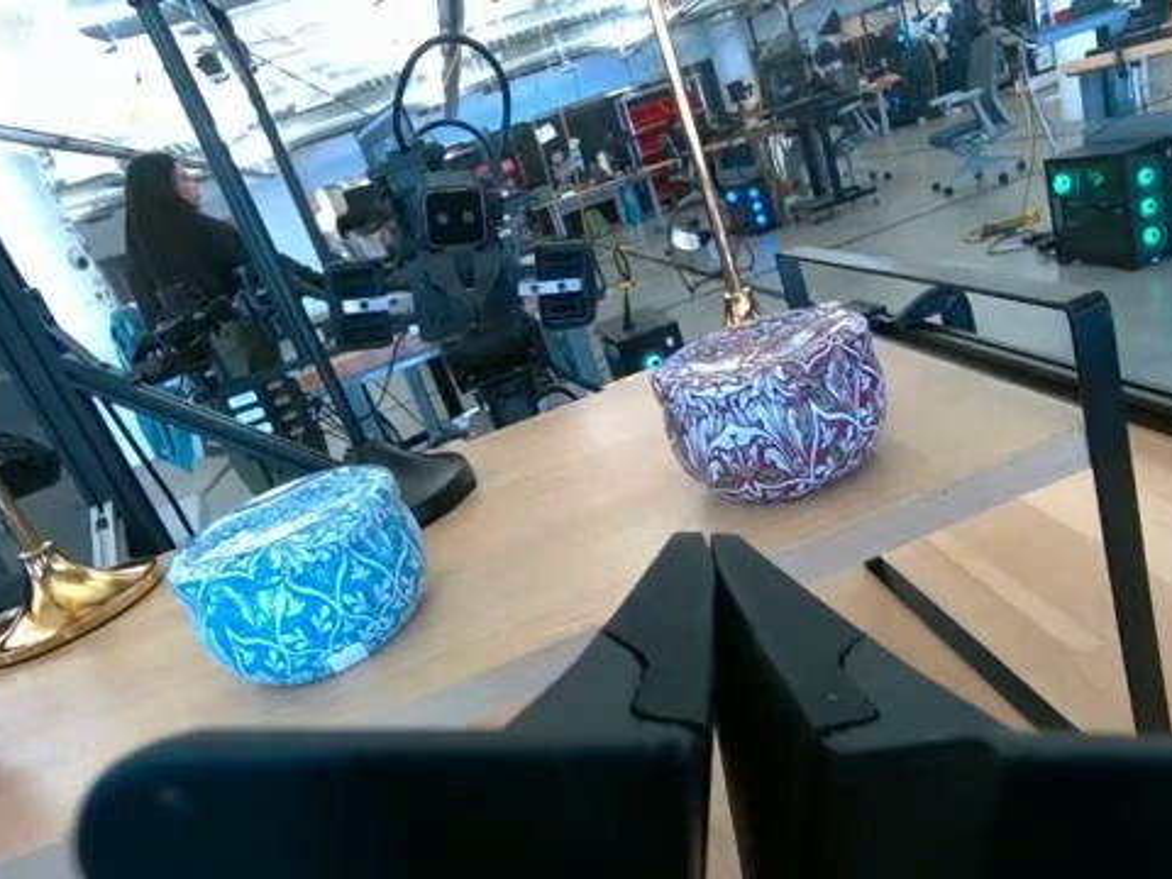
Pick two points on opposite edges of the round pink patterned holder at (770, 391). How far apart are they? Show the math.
Real span ≈ 5.8 cm
Opposite edges: (672, 441), (882, 375)
Apparent span = √((882 - 672)² + (441 - 375)²) = 220 px
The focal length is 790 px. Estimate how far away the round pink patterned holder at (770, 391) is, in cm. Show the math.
Depth = focal length · real span / apparent span = 790 · 5.8 / 220 = 20.8 cm
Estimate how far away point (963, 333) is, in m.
0.67
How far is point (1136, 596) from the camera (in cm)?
21.6
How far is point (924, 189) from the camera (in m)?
4.99
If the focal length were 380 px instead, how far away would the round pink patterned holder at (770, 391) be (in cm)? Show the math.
Depth = focal length · real span / apparent span = 380 · 5.8 / 220 = 10.0 cm
